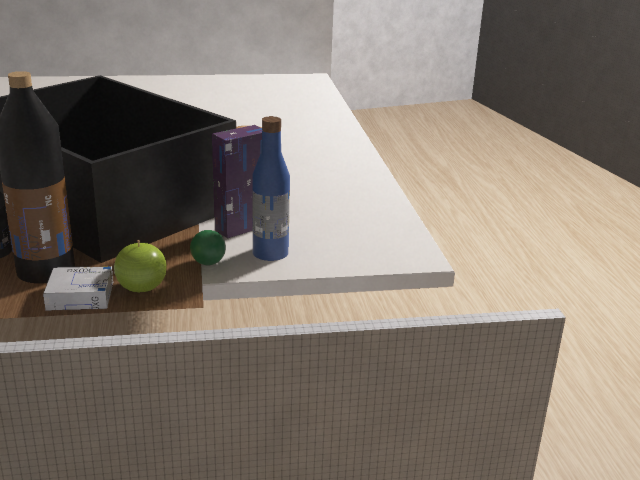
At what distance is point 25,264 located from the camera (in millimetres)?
1204

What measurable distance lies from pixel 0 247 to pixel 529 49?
3386 mm

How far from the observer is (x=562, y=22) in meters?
3.839

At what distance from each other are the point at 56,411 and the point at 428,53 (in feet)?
12.629

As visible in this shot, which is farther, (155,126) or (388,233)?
(155,126)

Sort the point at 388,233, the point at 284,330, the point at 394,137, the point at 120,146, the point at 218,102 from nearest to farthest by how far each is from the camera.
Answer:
1. the point at 284,330
2. the point at 388,233
3. the point at 120,146
4. the point at 218,102
5. the point at 394,137

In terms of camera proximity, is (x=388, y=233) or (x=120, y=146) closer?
(x=388, y=233)

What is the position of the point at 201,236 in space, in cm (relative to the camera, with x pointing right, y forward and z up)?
(-18.6, 125.8, 0.5)

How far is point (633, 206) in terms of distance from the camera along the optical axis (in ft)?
10.955

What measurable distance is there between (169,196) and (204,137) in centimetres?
11.7

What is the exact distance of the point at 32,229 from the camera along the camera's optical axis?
117.5 centimetres

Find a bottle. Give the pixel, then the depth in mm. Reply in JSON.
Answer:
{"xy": [33, 184], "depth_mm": 1145}

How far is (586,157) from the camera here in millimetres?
3818

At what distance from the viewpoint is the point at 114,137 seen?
5.453 ft

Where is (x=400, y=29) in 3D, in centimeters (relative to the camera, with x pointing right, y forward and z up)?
(43.2, 429.4, 113.0)

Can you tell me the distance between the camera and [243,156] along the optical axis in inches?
52.28

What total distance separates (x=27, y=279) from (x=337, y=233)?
51.7cm

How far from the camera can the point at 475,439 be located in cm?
100.3
